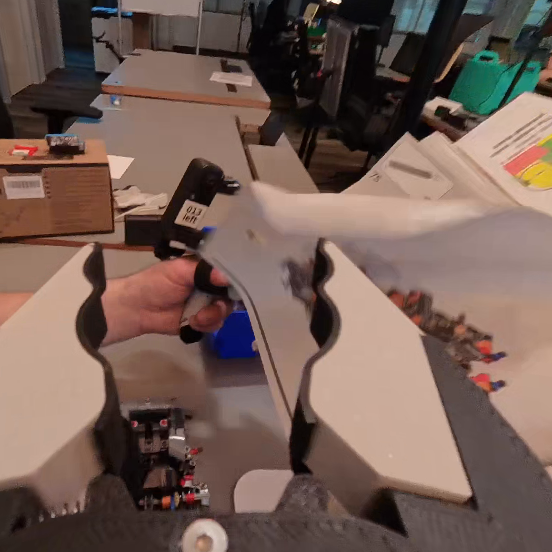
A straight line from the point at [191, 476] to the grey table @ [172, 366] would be 17 centimetres long.
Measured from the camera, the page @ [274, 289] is 23 centimetres away.
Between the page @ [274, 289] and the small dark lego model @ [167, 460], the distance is 25 centimetres.
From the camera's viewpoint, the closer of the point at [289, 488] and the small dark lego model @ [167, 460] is the point at [289, 488].
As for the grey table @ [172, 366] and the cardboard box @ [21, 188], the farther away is the cardboard box.
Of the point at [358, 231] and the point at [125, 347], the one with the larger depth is the point at [125, 347].
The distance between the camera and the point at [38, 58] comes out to 422 centimetres.
